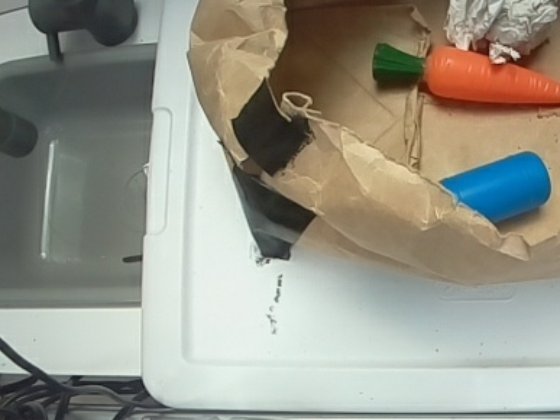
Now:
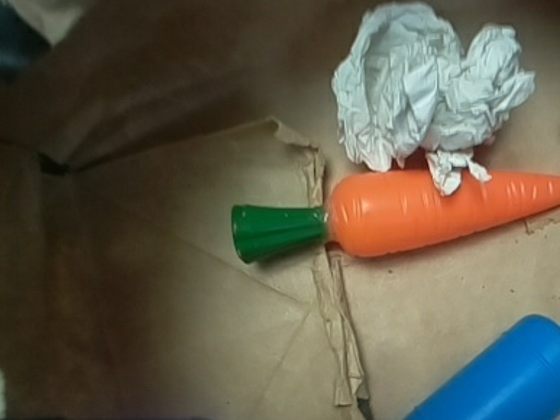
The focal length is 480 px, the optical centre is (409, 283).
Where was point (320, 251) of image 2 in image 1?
[414, 88]
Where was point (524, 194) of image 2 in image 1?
[539, 86]
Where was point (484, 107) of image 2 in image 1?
[526, 19]
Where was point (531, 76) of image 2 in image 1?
[556, 8]
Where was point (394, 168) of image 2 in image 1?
[470, 50]
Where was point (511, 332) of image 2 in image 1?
[509, 156]
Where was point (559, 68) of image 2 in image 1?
out of view
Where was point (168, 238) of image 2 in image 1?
[330, 60]
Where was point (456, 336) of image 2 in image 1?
[477, 162]
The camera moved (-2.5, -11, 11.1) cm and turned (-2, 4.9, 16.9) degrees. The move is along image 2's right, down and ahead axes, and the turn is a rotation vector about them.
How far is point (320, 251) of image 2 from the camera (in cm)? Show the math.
In image 1: (414, 88)
Lens distortion: small
With the camera's turn undone = (414, 88) rotated by (2, -4.9, -16.9) degrees = (312, 80)
Shift in y = 80 - 251 = -171 px
Pixels from centre = 80 - 283 = -203 px
Depth = (focal length · move down - pixels from centre · move ahead) / shift = (480 · (-11) - (-203) · 11.1) / (-171) = (-5280 - (-2253.3)) / (-171) = -3026.7 / (-171) = 17.7 cm
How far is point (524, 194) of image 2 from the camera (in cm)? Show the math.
In image 1: (539, 86)
Lens distortion: small
With the camera's turn undone = (539, 86) rotated by (2, -4.9, -16.9) degrees = (433, 46)
Shift in y = 46 - 194 = -148 px
Pixels from centre = 46 - 283 = -237 px
Depth = (focal length · move down - pixels from centre · move ahead) / shift = (480 · (-11) - (-237) · 11.1) / (-148) = (-5280 - (-2630.7)) / (-148) = -2649.3 / (-148) = 17.9 cm
